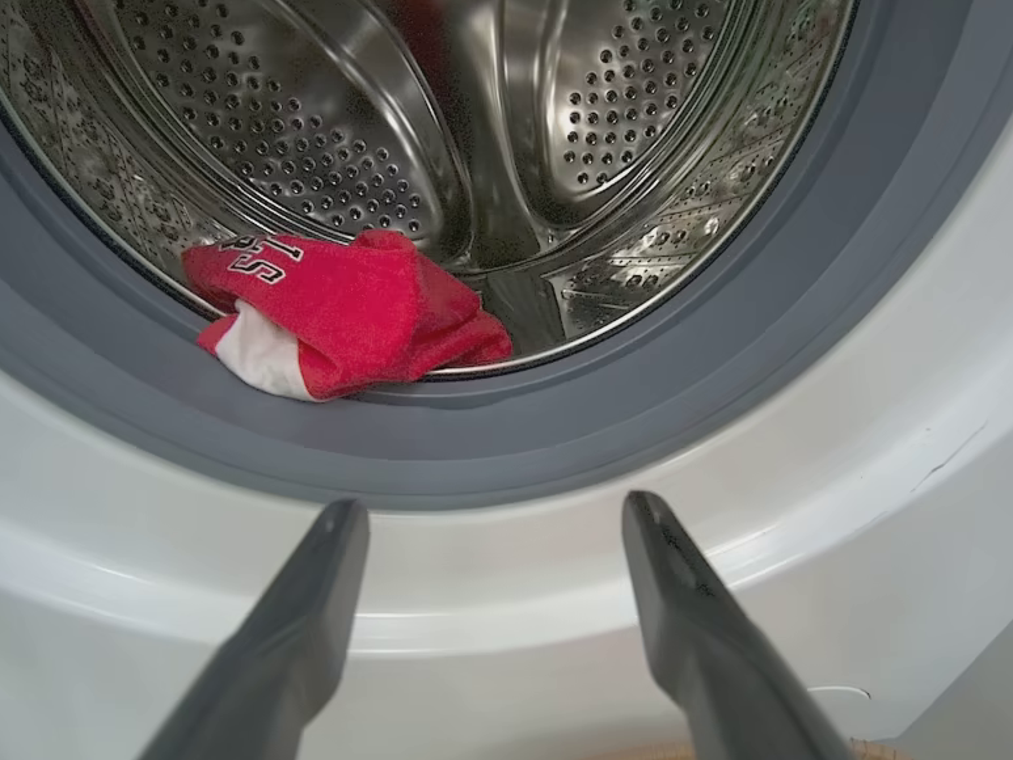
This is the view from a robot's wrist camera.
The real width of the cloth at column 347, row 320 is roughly 6.0 cm.
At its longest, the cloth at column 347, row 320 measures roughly 11.8 cm.
